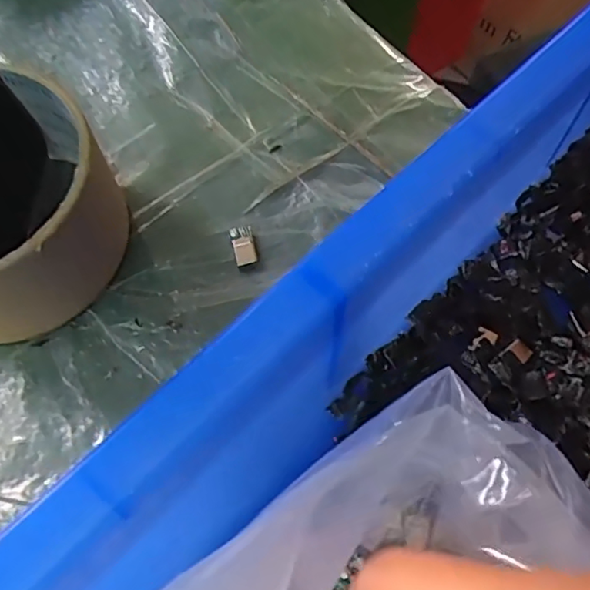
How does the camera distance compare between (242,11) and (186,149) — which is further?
(242,11)

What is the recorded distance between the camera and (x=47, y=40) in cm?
26.6

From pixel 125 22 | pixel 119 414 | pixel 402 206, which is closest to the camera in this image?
pixel 402 206

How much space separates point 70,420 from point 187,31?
180mm

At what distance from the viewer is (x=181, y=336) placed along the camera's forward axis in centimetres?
19.6

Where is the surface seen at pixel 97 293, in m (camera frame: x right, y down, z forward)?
(-0.070, -0.001, 0.204)

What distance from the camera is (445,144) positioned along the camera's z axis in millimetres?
150

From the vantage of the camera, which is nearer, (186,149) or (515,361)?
(515,361)

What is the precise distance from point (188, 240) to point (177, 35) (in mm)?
106

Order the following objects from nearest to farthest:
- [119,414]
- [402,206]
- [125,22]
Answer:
[402,206], [119,414], [125,22]

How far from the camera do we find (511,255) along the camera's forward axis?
21.3 centimetres

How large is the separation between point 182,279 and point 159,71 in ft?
0.34

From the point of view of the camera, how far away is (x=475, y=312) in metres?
0.20

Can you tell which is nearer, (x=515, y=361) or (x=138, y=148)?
(x=515, y=361)

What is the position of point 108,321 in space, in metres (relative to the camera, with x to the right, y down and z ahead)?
(-0.065, 0.009, 0.202)

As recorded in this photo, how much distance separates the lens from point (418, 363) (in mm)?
194

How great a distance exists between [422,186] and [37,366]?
0.14 m

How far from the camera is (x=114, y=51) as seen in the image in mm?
260

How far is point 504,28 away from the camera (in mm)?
1193

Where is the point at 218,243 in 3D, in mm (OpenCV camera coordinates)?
(-29, -20, 218)

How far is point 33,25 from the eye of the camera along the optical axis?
10.71 inches

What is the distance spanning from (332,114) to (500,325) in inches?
4.50

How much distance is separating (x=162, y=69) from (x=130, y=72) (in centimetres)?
1.4
